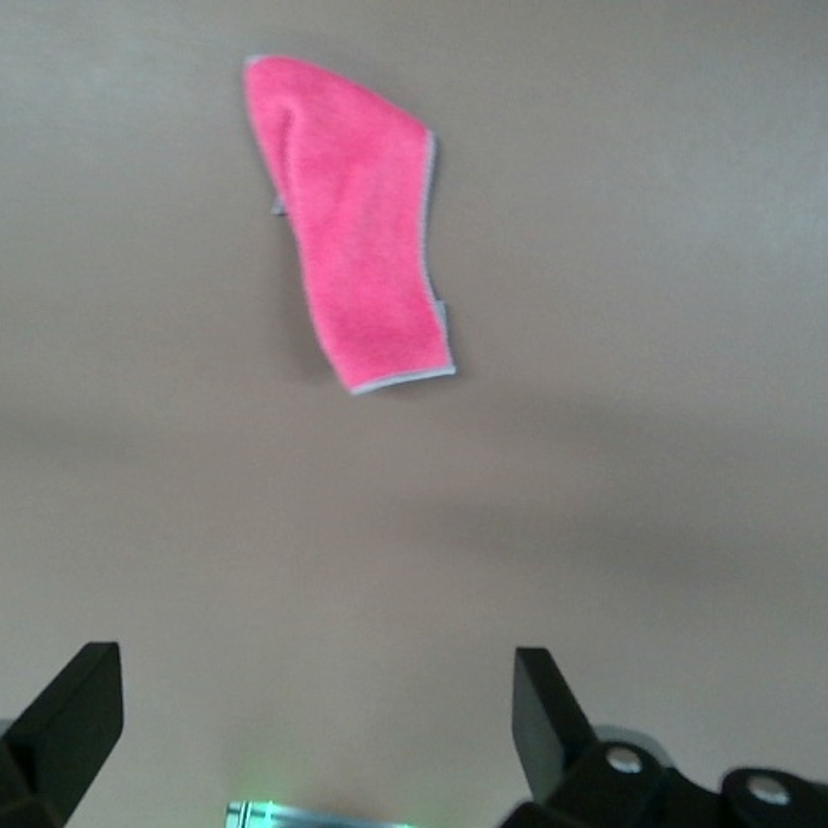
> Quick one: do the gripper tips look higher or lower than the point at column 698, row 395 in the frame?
lower
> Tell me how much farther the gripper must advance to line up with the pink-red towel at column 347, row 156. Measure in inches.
11.8
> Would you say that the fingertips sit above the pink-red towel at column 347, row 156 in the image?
no
